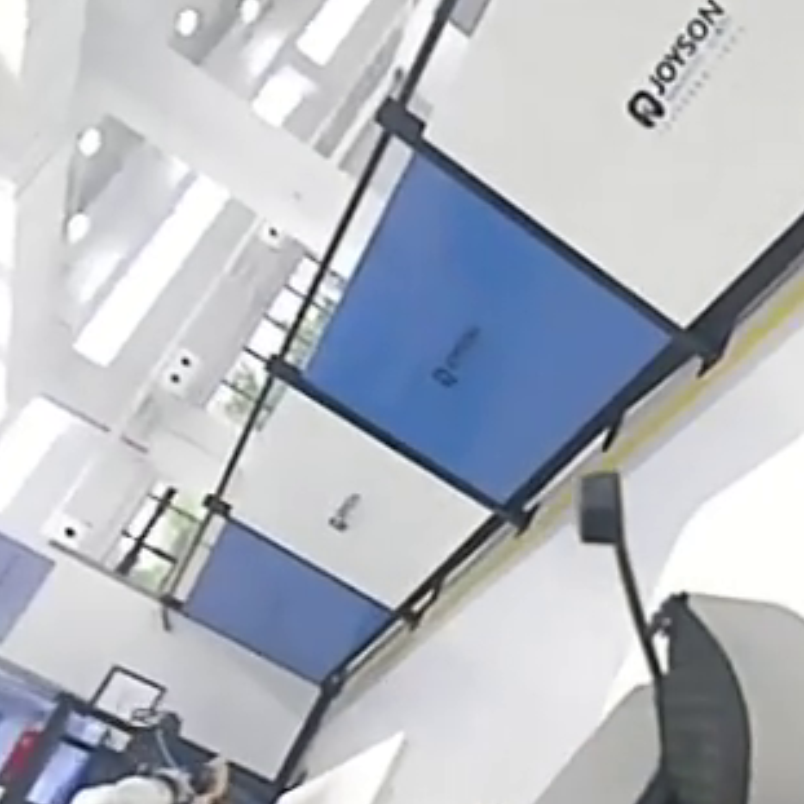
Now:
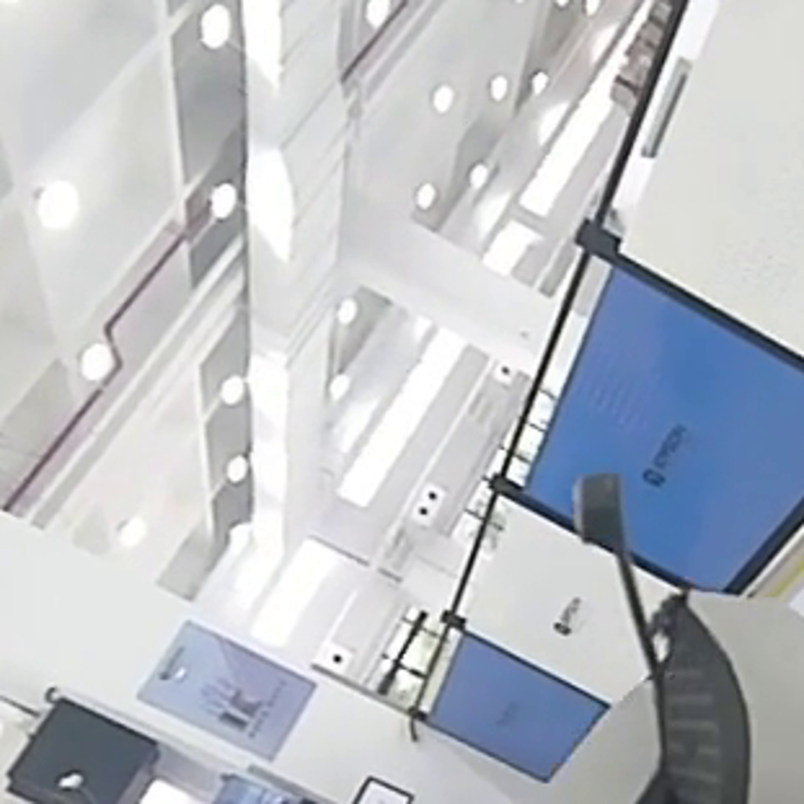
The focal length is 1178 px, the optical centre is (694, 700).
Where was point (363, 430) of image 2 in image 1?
[105, 280]
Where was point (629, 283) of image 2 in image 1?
[431, 170]
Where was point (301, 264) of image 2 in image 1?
[35, 81]
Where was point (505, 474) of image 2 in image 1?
[284, 355]
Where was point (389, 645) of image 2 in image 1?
[131, 521]
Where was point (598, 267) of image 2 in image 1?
[398, 150]
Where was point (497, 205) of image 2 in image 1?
[269, 45]
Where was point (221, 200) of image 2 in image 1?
out of view
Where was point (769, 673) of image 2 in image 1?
moved
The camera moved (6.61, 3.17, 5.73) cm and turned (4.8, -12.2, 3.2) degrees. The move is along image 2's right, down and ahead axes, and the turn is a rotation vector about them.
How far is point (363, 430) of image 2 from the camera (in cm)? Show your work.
In image 1: (105, 280)
Lens distortion: too large to triangulate
Estimated depth ≈ 636.7 cm
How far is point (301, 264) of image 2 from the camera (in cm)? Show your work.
In image 1: (35, 81)
Lens distortion: too large to triangulate
Estimated depth ≈ 614.4 cm
